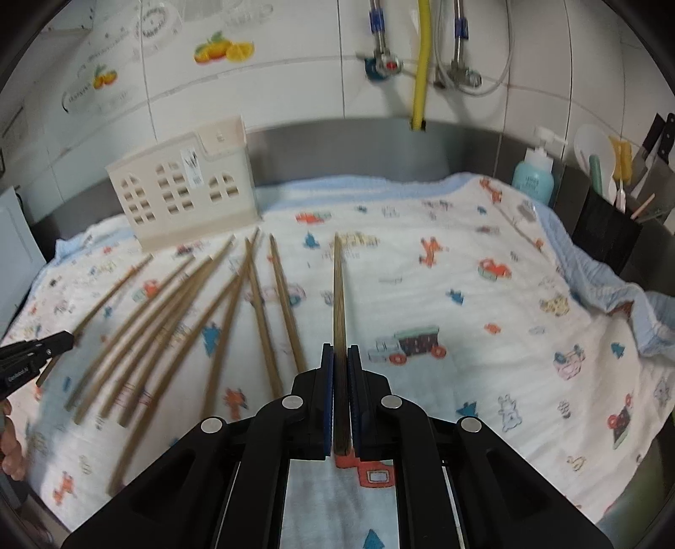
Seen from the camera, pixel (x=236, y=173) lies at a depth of 10.9 inches.
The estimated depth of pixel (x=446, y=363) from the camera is 6.7 inches.
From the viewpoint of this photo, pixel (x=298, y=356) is 7.1 inches away.
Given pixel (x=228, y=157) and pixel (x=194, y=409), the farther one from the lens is pixel (x=228, y=157).
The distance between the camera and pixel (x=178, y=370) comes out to 6.8 inches.
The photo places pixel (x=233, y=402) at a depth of 6.2 inches.
